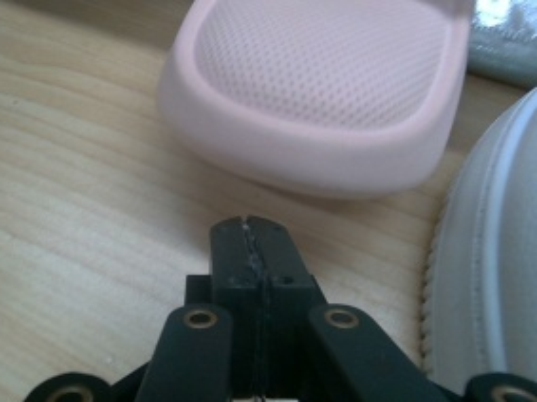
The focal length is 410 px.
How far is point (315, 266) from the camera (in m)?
0.13
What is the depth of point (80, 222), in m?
0.14
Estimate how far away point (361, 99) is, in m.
0.11
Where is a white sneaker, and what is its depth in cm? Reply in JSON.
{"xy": [310, 90], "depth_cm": 10.6}
